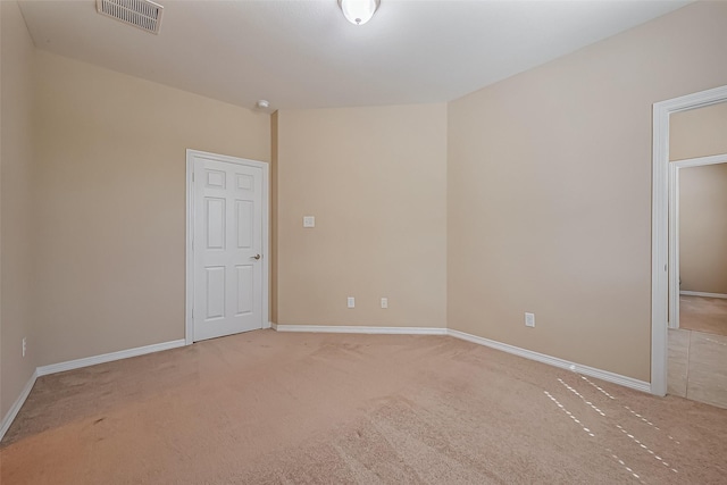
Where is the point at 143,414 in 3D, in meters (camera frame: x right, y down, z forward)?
(-1.40, 1.09, 1.97)

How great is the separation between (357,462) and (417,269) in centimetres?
236

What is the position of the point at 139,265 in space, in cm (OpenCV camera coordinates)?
(-218, 22, 301)

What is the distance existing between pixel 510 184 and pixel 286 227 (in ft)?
8.35

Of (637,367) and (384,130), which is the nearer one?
(637,367)

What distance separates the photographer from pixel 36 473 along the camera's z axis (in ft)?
4.80

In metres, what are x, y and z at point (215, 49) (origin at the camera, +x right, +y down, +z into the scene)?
(-1.21, -1.58, 2.53)

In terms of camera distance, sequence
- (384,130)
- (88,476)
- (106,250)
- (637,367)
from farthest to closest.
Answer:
1. (384,130)
2. (106,250)
3. (637,367)
4. (88,476)

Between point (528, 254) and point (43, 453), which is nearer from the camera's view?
point (43, 453)

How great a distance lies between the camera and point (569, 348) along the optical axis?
2.63m

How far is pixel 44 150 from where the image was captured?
2.57 m

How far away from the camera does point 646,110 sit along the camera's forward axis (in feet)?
7.34

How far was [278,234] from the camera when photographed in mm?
3842

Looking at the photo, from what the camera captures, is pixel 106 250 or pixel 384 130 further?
pixel 384 130

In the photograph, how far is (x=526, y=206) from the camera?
9.61ft

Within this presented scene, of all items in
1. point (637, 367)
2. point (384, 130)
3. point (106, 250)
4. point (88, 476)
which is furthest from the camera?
point (384, 130)

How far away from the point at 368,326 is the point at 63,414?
262 cm

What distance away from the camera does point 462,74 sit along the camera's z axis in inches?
116

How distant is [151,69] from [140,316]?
232 centimetres

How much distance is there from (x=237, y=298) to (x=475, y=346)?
272cm

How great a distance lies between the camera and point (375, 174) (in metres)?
3.70

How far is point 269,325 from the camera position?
3924 millimetres

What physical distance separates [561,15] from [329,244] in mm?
2889
